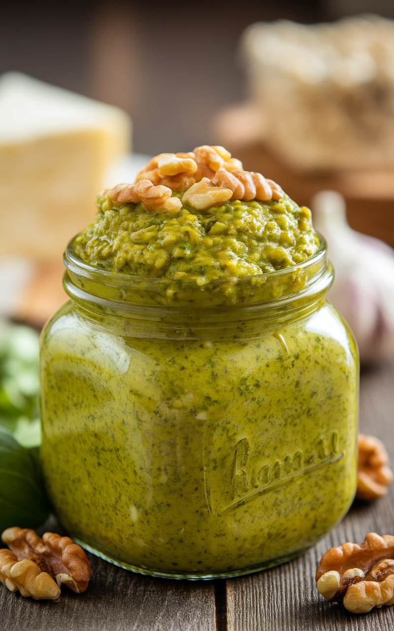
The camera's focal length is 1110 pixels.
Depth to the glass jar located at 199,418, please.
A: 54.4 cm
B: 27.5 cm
B

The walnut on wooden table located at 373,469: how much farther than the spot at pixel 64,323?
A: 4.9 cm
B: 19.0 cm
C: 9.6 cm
A

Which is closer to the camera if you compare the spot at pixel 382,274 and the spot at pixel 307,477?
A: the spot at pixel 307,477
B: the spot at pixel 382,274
A

